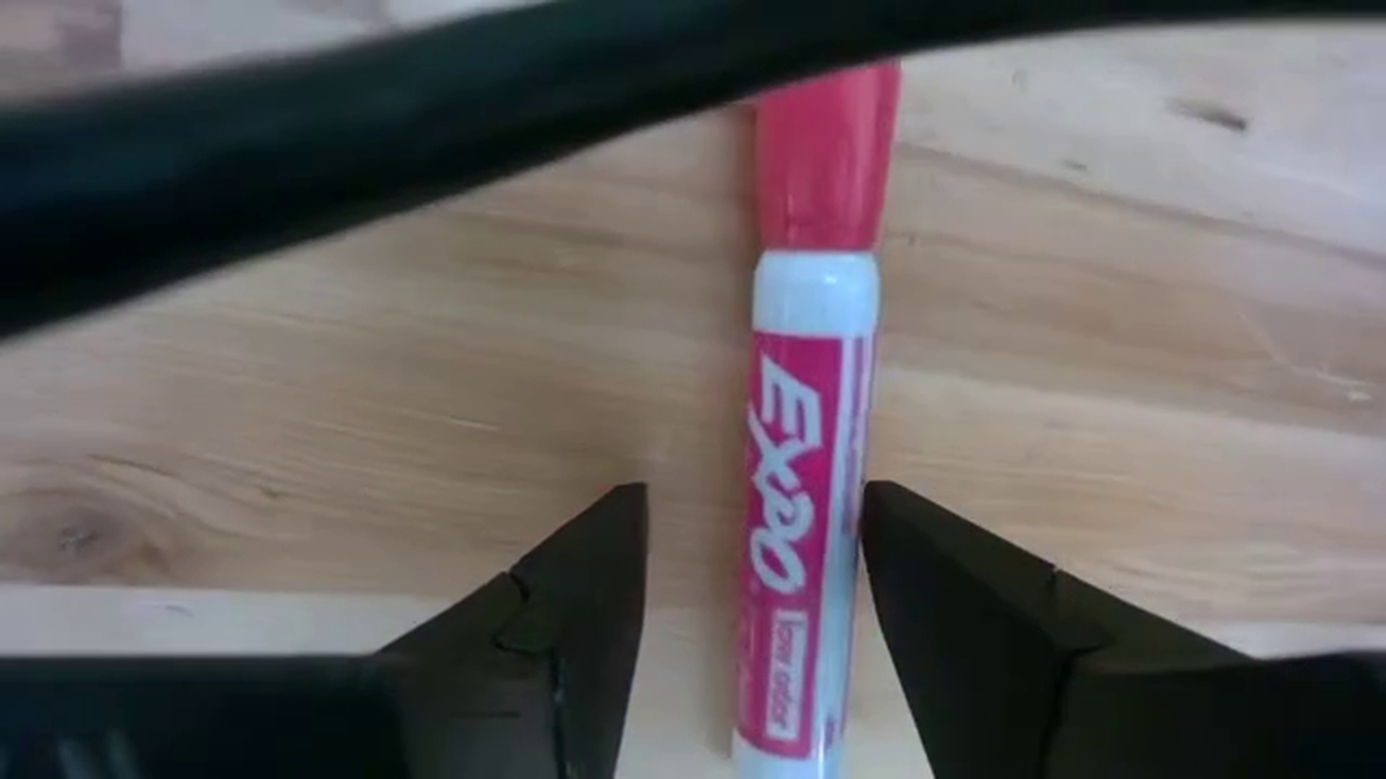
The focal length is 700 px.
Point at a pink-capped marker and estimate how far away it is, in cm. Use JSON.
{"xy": [826, 120], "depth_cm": 9.3}
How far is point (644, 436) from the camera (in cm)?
10.7
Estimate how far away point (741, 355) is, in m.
0.107
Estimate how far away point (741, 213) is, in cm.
10.2
